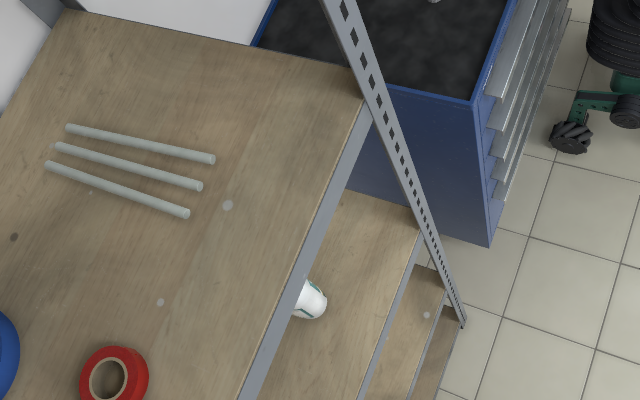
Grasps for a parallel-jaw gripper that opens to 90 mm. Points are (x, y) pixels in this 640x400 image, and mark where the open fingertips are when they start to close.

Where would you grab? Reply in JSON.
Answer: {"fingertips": [[116, 177], [128, 154]]}

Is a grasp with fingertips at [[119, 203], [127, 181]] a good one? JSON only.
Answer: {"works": true}

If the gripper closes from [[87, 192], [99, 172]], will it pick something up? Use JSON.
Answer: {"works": true}

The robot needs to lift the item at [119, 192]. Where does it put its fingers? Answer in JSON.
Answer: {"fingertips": [[109, 200], [119, 177]]}

